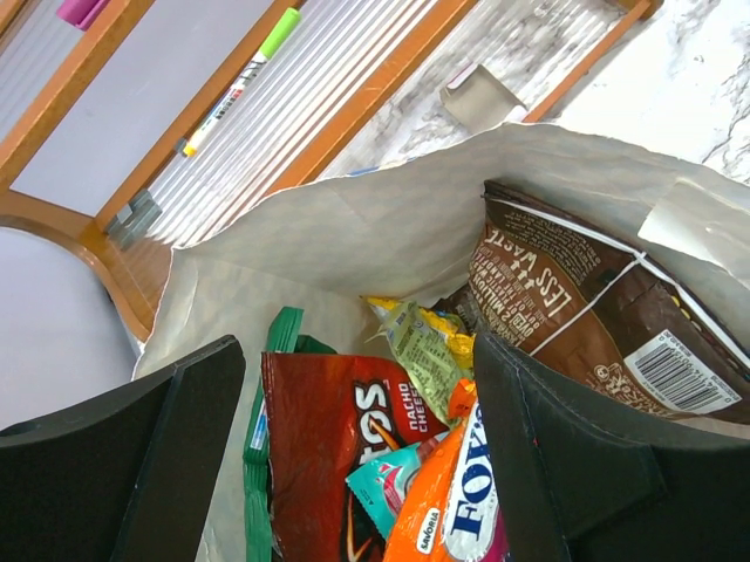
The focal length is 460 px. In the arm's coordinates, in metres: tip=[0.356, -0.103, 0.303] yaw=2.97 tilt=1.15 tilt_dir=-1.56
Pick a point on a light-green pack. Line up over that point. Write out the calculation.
Light-green pack: at (428, 353)
Where the gripper would land: (451, 368)
Offset right in the picture ≈ -0.030 m
Offset up in the picture ≈ 0.016 m
Picture right, in the arm's axes = (cos(yaw), sin(yaw)) = (cos(2.97), sin(2.97)) = (-0.985, 0.171)
Picture up, in the arm's axes = (-sin(yaw), cos(yaw)) = (-0.171, -0.985)
Move = offset right × picture right + offset up × picture up = -0.030 × (-0.985, 0.171) + 0.016 × (-0.171, -0.985) = (0.027, -0.021) m
New position = tip + move = (0.356, -0.103) + (0.027, -0.021) = (0.383, -0.124) m
Length of the move = √(0.027² + (-0.021)²) = 0.034 m
Lined up to begin with (within 0.02 m)? 0.034 ≥ 0.02, so no
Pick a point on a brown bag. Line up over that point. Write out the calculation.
Brown bag: at (574, 305)
Where the gripper would land: (451, 368)
Offset right in the picture ≈ 0.071 m
Offset up in the picture ≈ 0.034 m
Picture right, in the arm's axes = (cos(yaw), sin(yaw)) = (cos(2.97), sin(2.97)) = (-0.985, 0.171)
Picture up, in the arm's axes = (-sin(yaw), cos(yaw)) = (-0.171, -0.985)
Move = offset right × picture right + offset up × picture up = 0.071 × (-0.985, 0.171) + 0.034 × (-0.171, -0.985) = (-0.076, -0.021) m
New position = tip + move = (0.356, -0.103) + (-0.076, -0.021) = (0.280, -0.124) m
Length of the move = √((-0.076)² + (-0.021)²) = 0.079 m
Lined up to begin with (within 0.02 m)? 0.079 ≥ 0.02, so no
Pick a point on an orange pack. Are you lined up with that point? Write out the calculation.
Orange pack: at (463, 498)
Where the gripper would land: (451, 368)
Offset right in the picture ≈ 0.004 m
Offset up in the picture ≈ -0.071 m
Picture right, in the arm's axes = (cos(yaw), sin(yaw)) = (cos(2.97), sin(2.97)) = (-0.985, 0.171)
Picture up, in the arm's axes = (-sin(yaw), cos(yaw)) = (-0.171, -0.985)
Move = offset right × picture right + offset up × picture up = 0.004 × (-0.985, 0.171) + (-0.071) × (-0.171, -0.985) = (0.008, 0.071) m
New position = tip + move = (0.356, -0.103) + (0.008, 0.071) = (0.364, -0.032) m
Length of the move = √(0.008² + 0.071²) = 0.071 m
Lined up (within 0.02 m)? 0.071 ≥ 0.02, so no
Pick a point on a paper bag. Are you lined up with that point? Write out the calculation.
Paper bag: at (353, 228)
Where the gripper would land: (451, 368)
Offset right in the picture ≈ -0.035 m
Offset up in the picture ≈ 0.070 m
Picture right, in the arm's axes = (cos(yaw), sin(yaw)) = (cos(2.97), sin(2.97)) = (-0.985, 0.171)
Picture up, in the arm's axes = (-sin(yaw), cos(yaw)) = (-0.171, -0.985)
Move = offset right × picture right + offset up × picture up = -0.035 × (-0.985, 0.171) + 0.070 × (-0.171, -0.985) = (0.023, -0.075) m
New position = tip + move = (0.356, -0.103) + (0.023, -0.075) = (0.379, -0.178) m
Length of the move = √(0.023² + (-0.075)²) = 0.078 m
Lined up (within 0.02 m)? 0.078 ≥ 0.02, so no
